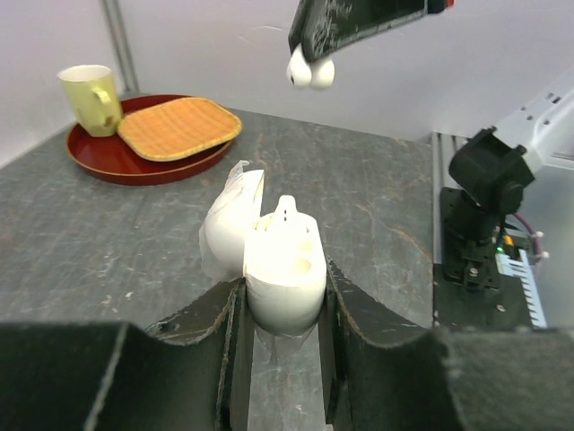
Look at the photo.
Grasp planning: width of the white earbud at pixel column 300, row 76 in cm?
1.1 cm
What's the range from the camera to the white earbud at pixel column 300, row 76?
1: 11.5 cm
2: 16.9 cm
2
